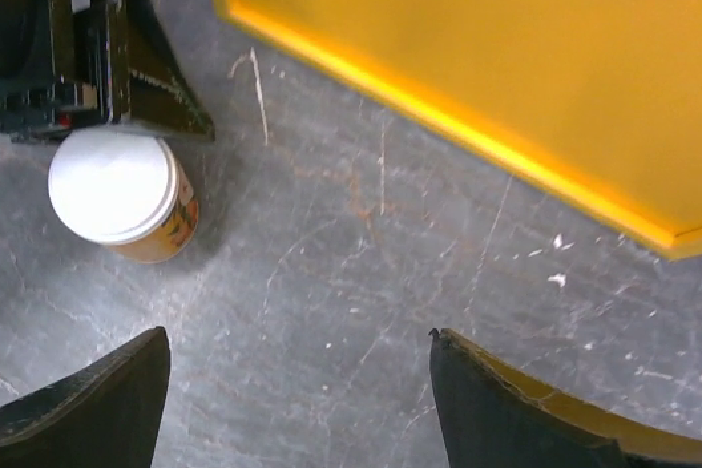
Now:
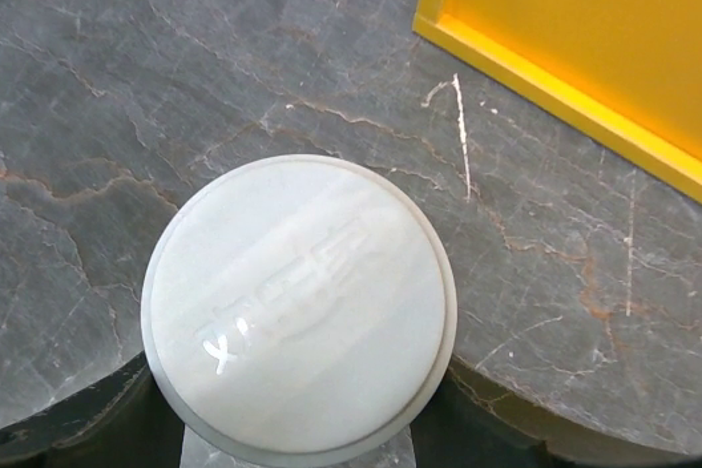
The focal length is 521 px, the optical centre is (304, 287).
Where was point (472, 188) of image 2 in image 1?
[269, 134]
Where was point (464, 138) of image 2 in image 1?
[261, 98]
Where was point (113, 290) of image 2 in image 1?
[12, 239]
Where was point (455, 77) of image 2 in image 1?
[252, 51]
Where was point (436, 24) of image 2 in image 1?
[231, 12]
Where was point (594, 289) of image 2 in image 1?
[358, 198]
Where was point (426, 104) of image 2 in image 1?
[231, 75]
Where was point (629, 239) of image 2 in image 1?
[381, 160]
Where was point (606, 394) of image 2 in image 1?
[369, 269]
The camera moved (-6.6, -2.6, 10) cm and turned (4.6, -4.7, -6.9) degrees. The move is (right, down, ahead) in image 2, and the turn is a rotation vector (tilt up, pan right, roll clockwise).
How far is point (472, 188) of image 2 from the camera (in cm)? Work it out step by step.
Same point in image 1: (269, 134)
Lens distortion: small
With the camera's turn undone = (269, 134) rotated by (-4.6, 4.7, 6.9) degrees = (328, 178)
Parallax in x = 328 - 472 = -144 px
Pixels from centre = 328 - 304 = 24 px
Depth = (focal length · move right - pixels from centre · move ahead) / parallax = (521 · (-6.6) - 24 · 10) / (-144) = (-3438.6 - 240) / (-144) = -3678.6 / (-144) = 25.5 cm
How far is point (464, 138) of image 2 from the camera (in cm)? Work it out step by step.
Same point in image 1: (261, 98)
Lens distortion: small
With the camera's turn undone = (261, 98) rotated by (-4.6, 4.7, 6.9) degrees = (324, 143)
Parallax in x = 324 - 464 = -140 px
Pixels from centre = 324 - 304 = 20 px
Depth = (focal length · move right - pixels from centre · move ahead) / parallax = (521 · (-6.6) - 20 · 10) / (-140) = (-3438.6 - 200) / (-140) = -3638.6 / (-140) = 26.0 cm
